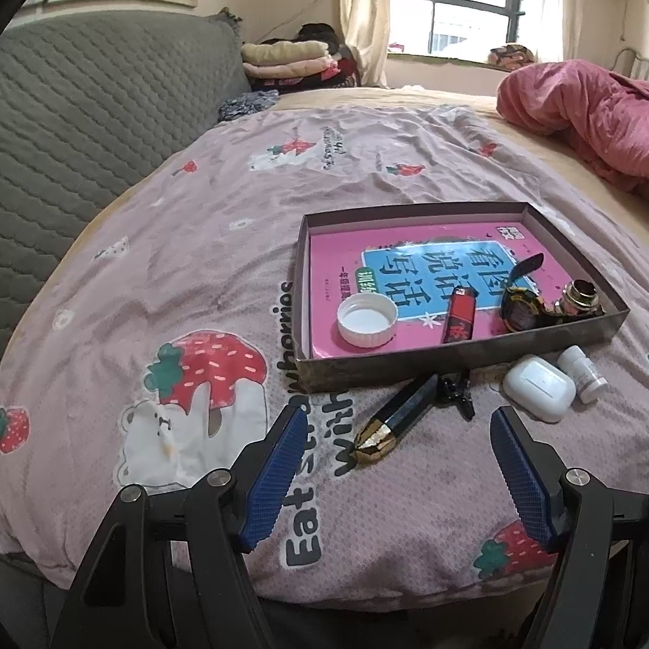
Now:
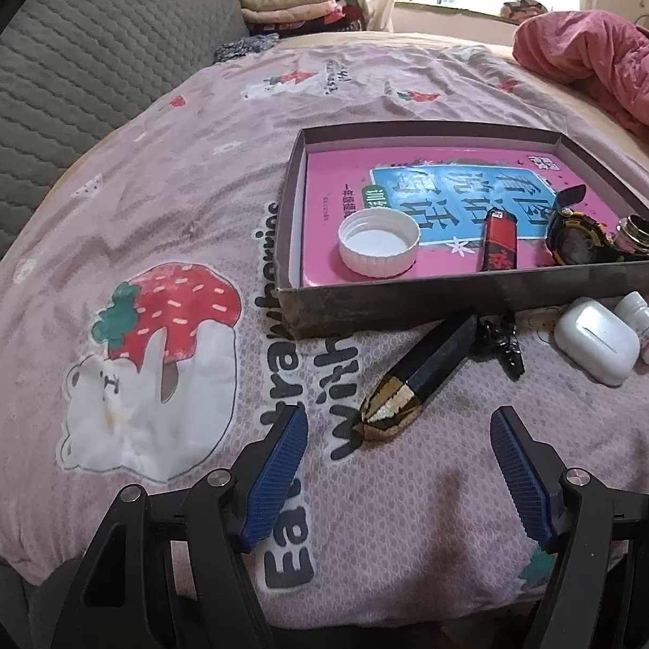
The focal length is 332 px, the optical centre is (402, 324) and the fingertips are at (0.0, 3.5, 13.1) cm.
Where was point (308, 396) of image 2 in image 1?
[318, 433]
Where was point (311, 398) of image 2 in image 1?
[320, 434]
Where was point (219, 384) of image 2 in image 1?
[255, 424]
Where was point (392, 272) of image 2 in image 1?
[377, 343]
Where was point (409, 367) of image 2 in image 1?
[387, 412]
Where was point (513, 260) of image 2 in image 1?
[470, 331]
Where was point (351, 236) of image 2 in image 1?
[347, 314]
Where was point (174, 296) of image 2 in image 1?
[213, 358]
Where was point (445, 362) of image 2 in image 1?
[414, 409]
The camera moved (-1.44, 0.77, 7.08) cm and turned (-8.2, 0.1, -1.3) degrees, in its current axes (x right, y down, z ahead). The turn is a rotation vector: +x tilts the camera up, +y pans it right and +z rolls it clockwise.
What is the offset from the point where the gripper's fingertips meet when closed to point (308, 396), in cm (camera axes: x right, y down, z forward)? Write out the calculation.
Match in image 1: (318, 433)
Lens distortion: too large to triangulate
Estimated depth: about 15.2 cm
Right of the camera: about -4.5 cm
Down from the camera: about 3.5 cm
Offset = (right, down, depth) - fingertips = (-4.5, 3.5, 15.2) - (0.0, 3.5, 13.1) = (-4.5, 0.0, 2.1) cm
Between the fingers? no
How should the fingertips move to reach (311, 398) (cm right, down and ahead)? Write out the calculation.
Match in image 1: (320, 434)
Lens distortion: too large to triangulate
Estimated depth: about 15.1 cm
Right of the camera: about -4.3 cm
Down from the camera: about 3.5 cm
Offset = (right, down, depth) - fingertips = (-4.3, 3.5, 15.1) - (0.0, 3.5, 13.1) = (-4.3, 0.0, 2.0) cm
Between the fingers? no
